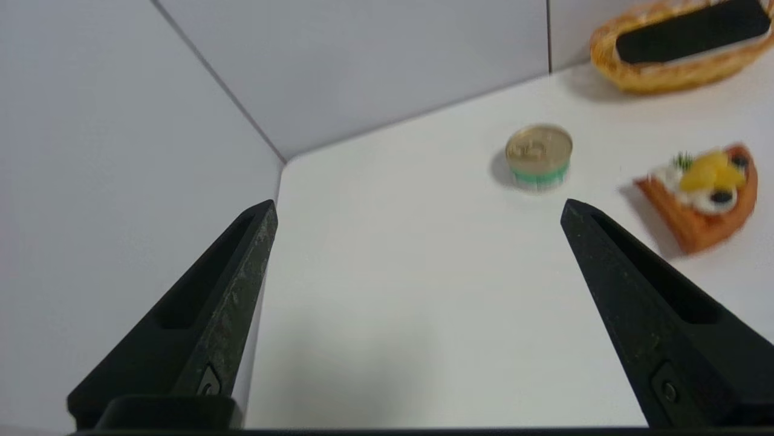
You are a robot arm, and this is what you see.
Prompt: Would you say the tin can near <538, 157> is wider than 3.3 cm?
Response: Yes.

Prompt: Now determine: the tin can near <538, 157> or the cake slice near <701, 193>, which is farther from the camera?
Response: The tin can.

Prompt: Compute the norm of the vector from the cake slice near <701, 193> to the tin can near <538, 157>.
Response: 13.9 cm.

